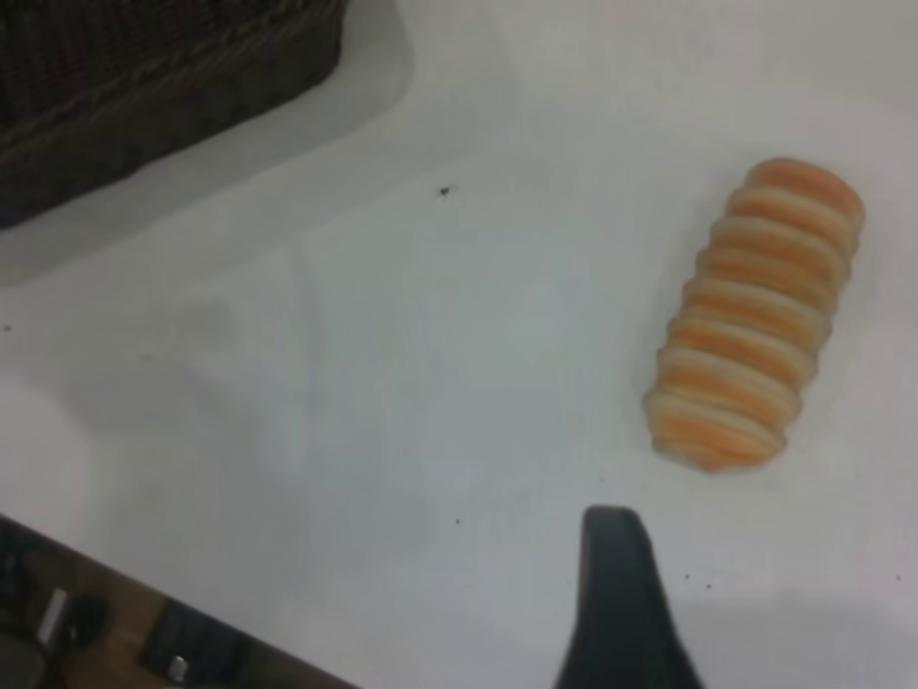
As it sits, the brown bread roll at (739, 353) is 4.4 centimeters tall.
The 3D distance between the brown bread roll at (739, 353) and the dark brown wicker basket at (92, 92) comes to 33.1 centimeters.
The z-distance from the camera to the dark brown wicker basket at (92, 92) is 43.3 centimeters.
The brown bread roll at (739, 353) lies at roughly 37.4 centimeters from the camera.
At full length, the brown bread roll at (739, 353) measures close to 14.6 centimeters.
